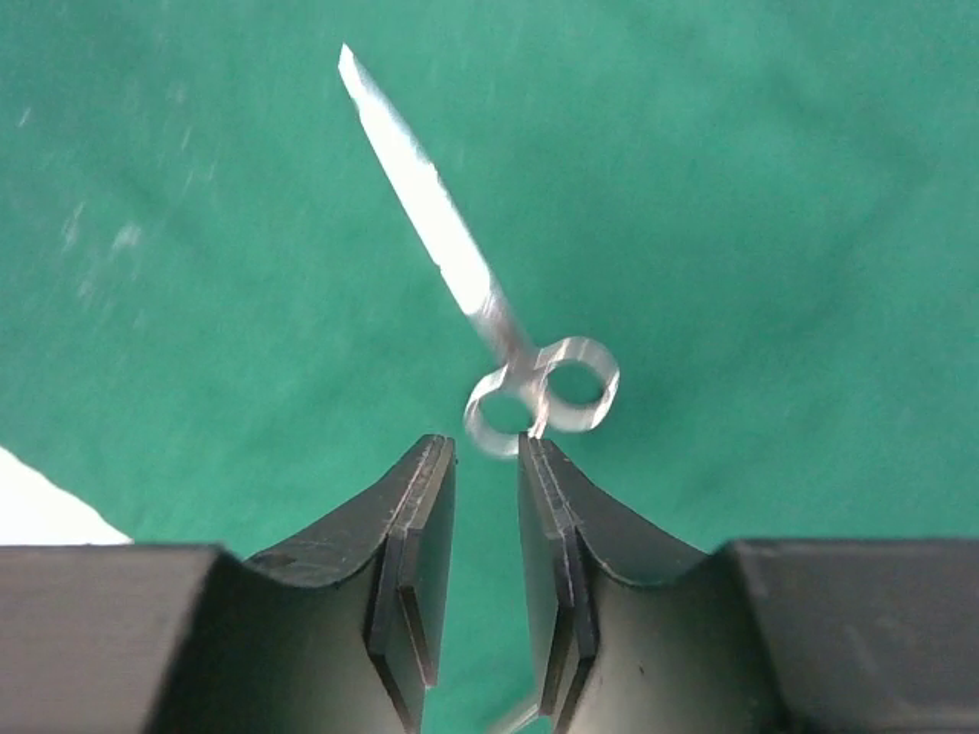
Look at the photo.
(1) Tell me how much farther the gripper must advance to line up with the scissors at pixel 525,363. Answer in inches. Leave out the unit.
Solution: 1.9
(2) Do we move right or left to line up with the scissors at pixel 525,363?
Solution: right
